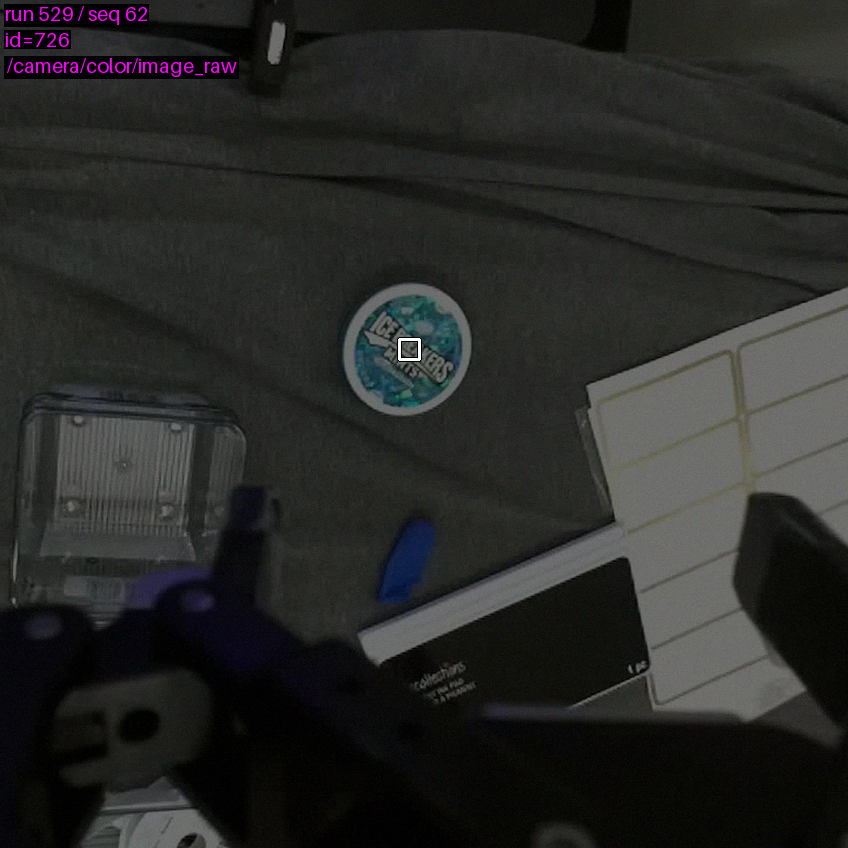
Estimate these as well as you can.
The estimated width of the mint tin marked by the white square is 77 mm.
